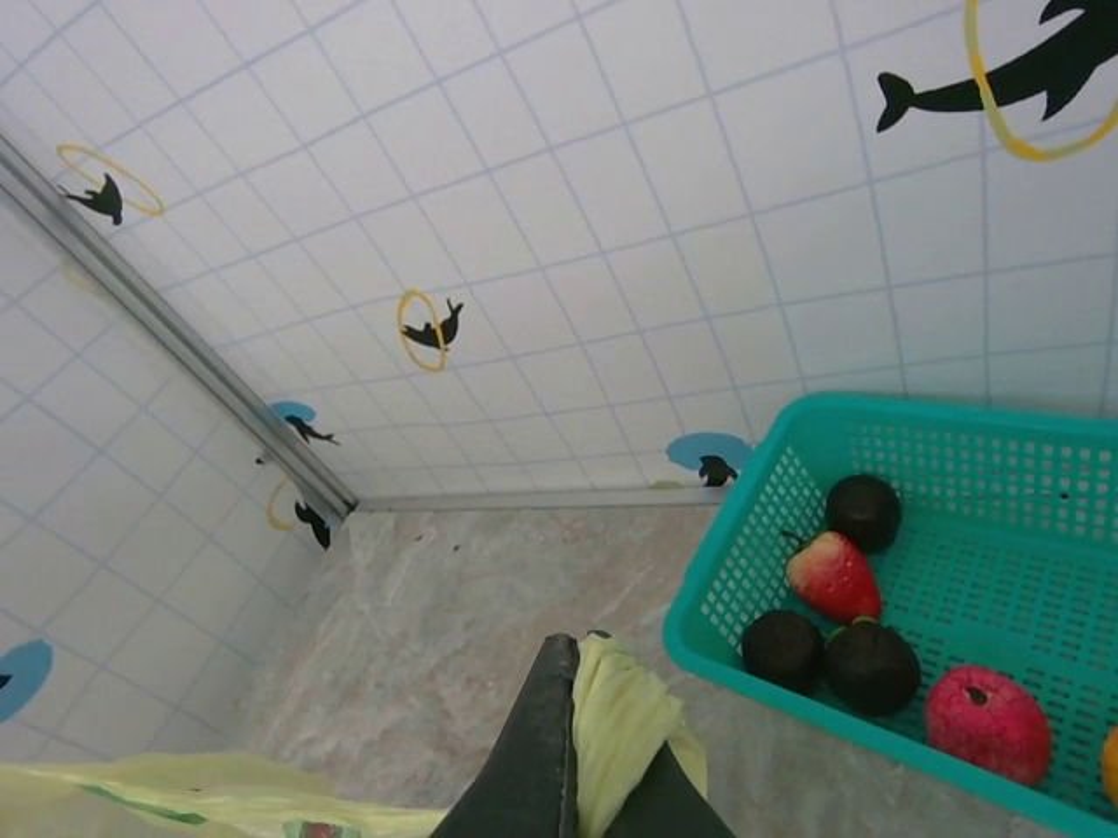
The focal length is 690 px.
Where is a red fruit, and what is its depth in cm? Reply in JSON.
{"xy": [828, 571], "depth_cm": 52.0}
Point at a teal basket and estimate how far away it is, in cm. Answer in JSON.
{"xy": [1000, 571], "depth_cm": 51.0}
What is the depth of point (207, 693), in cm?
82.7
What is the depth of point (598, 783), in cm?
5.9
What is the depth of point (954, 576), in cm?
52.3
